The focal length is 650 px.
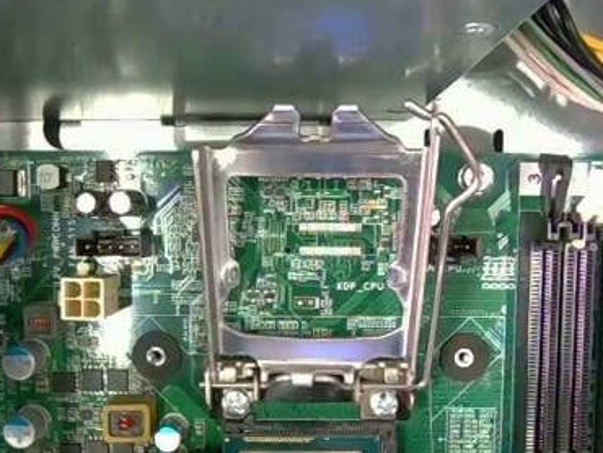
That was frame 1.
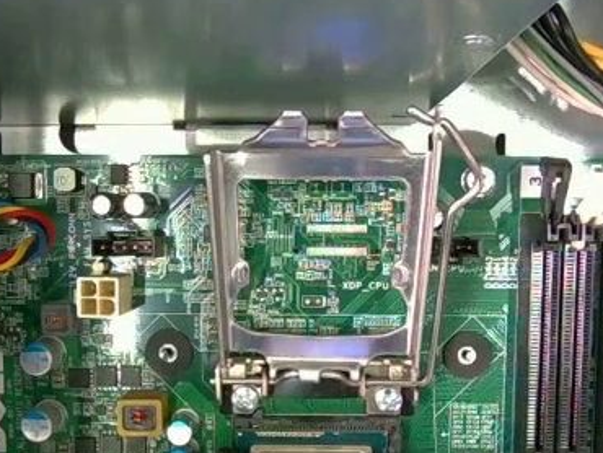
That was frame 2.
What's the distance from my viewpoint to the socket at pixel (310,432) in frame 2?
15.7 centimeters

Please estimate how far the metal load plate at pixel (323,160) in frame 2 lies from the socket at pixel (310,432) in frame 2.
6.8 centimeters

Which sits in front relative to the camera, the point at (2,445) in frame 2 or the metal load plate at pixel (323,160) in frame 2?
the metal load plate at pixel (323,160) in frame 2

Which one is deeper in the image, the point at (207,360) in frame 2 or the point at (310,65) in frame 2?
the point at (207,360) in frame 2

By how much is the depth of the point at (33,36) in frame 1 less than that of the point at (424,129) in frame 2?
7.7 centimeters

